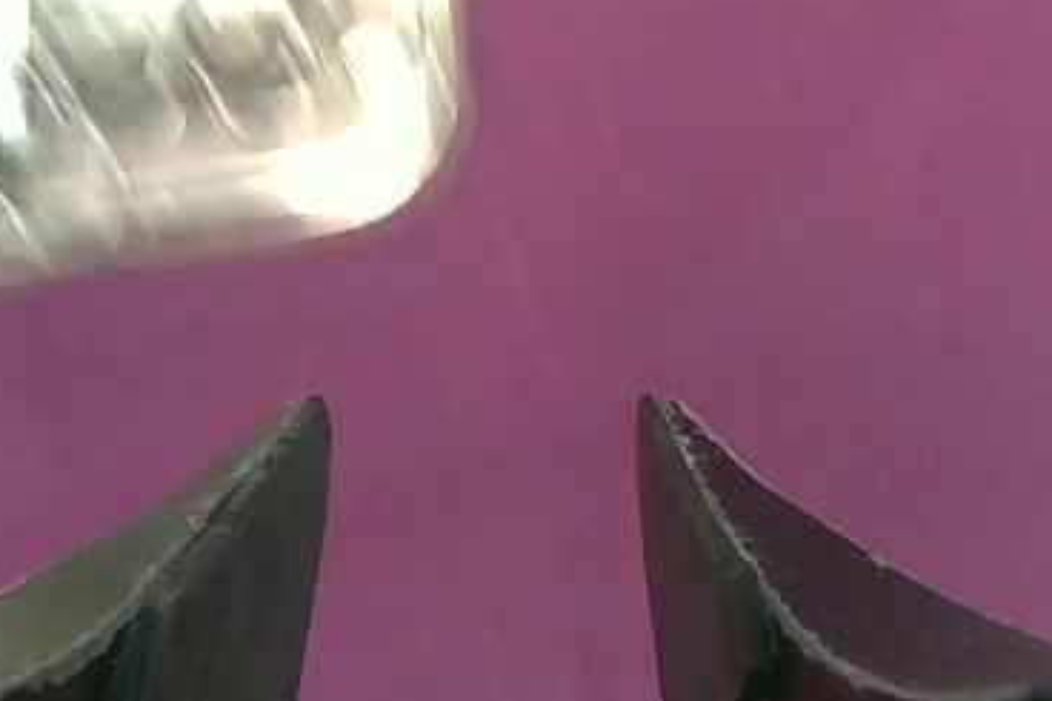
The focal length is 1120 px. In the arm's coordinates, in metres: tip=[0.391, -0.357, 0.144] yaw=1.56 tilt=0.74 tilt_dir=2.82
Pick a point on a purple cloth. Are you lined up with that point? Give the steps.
Purple cloth: pixel (787, 175)
Spot straight below the gripper: (366, 255)
Offset right in the image ≈ 0.111 m
Offset up in the image ≈ 0.016 m
Image right, in the arm's axes = (cos(yaw), sin(yaw)) = (cos(1.56), sin(1.56)) = (0.011, 1.000)
Image up, in the arm's axes = (-sin(yaw), cos(yaw)) = (-1.000, 0.011)
Move = offset right · image right + offset up · image up = 0.111 · (0.011, 1.000) + 0.016 · (-1.000, 0.011) = (-0.015, 0.111) m
Goal = tip + move = (0.391, -0.357) + (-0.015, 0.111) = (0.376, -0.246) m
Distance to move = √((-0.015)² + 0.111²) = 0.112 m
Lined up (within 0.02 m)? 0.112 ≥ 0.02, so no
